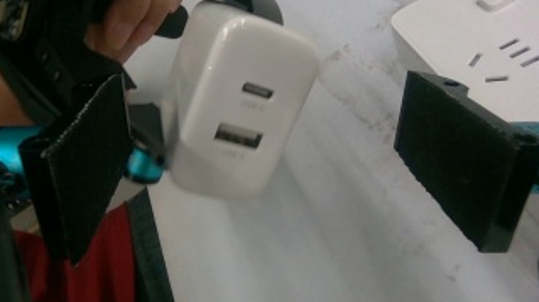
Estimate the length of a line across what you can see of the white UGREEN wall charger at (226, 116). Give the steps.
Real size ~ 5.8 cm
Edge pixels: (198, 191), (263, 19)
Apparent size = sqrt((263 - 198)**2 + (191 - 19)**2) = 184 px
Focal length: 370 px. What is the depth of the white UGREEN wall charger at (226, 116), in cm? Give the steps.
Depth = focal length * real size / apparent size = 370 * 5.8 / 184 = 11.7 cm
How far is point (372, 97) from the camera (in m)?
0.21
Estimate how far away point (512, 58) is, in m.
0.15
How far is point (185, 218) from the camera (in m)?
0.23
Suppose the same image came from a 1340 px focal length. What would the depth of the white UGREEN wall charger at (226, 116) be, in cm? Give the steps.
Depth = focal length * real size / apparent size = 1340 * 5.8 / 184 = 42.2 cm
